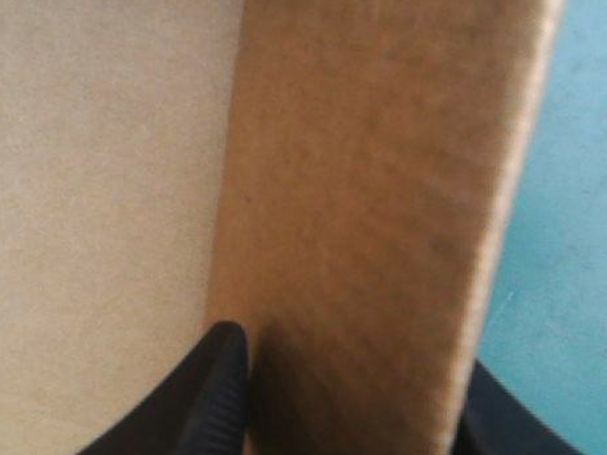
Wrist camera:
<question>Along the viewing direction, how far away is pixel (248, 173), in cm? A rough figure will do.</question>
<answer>15</answer>
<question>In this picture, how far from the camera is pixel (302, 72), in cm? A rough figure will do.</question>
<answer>12</answer>
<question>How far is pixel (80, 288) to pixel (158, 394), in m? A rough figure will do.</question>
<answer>0.11</answer>
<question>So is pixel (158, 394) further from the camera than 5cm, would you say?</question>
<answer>Yes</answer>
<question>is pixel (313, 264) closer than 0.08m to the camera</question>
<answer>No</answer>
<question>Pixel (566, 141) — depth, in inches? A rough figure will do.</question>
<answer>6</answer>
